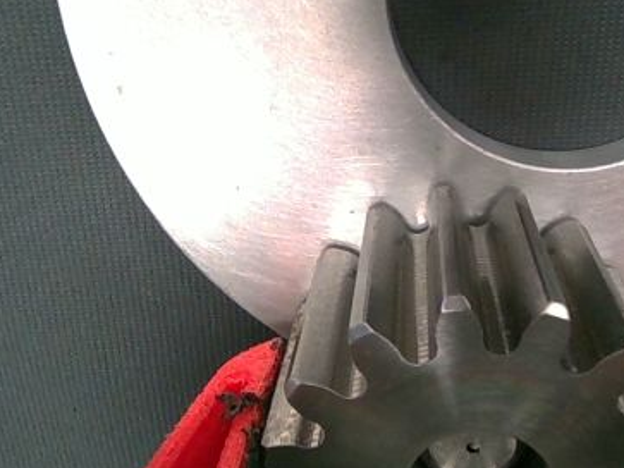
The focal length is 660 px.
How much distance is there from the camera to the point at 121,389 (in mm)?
127

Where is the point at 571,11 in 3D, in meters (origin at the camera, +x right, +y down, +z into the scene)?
(0.035, -0.031, 0.084)

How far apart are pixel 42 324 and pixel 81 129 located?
0.04 metres

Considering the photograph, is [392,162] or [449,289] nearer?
[449,289]

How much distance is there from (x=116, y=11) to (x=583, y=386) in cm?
7.3

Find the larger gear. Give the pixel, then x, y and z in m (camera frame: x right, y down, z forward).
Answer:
(478, 412), at (0.018, 0.019, 0.071)

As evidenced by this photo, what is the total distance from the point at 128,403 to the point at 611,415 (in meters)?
0.09

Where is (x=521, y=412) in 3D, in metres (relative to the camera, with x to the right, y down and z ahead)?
(0.023, 0.019, 0.070)

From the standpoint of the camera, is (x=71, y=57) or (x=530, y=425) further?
(x=71, y=57)

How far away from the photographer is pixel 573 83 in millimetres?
88

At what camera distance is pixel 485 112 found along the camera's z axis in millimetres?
92

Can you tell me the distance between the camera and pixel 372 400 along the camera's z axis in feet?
0.24

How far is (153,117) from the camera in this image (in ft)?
0.31

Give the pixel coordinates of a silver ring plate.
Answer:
(231,83)

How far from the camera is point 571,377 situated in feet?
0.22

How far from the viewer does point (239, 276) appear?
104 mm

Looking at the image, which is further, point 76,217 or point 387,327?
point 76,217

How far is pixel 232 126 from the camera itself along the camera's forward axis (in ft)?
0.30

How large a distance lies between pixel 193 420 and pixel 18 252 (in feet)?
0.18
